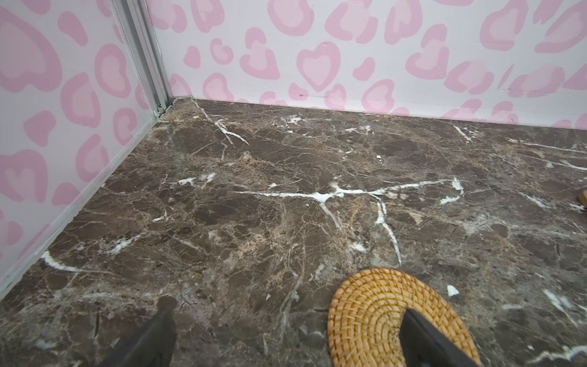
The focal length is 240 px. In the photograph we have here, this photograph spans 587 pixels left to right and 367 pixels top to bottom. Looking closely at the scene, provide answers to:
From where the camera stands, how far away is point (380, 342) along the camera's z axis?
0.172m

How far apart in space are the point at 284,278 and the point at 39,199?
0.299 metres

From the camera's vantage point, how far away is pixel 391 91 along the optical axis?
1.405 feet

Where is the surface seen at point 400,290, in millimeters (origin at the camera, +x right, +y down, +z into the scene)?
(88, 83, 197)

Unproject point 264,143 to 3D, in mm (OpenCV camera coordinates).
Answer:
(-42, -53, 339)

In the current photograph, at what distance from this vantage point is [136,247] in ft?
0.710

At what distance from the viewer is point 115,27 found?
1.145ft

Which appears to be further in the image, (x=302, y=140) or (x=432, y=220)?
(x=302, y=140)

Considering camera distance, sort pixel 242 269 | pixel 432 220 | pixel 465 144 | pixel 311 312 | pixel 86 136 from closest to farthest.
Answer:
1. pixel 311 312
2. pixel 242 269
3. pixel 432 220
4. pixel 86 136
5. pixel 465 144

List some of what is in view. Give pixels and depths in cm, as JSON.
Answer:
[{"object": "rattan coaster", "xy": [369, 315], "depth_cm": 18.4}]

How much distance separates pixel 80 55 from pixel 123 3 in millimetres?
104

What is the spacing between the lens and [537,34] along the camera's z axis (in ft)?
1.189

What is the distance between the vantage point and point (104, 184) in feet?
0.882

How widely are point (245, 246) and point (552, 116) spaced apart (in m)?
0.573

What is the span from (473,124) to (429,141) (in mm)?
108

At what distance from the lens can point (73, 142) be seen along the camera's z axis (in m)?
0.301

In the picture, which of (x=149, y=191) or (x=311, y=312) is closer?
(x=311, y=312)

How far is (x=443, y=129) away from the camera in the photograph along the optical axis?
38.9cm
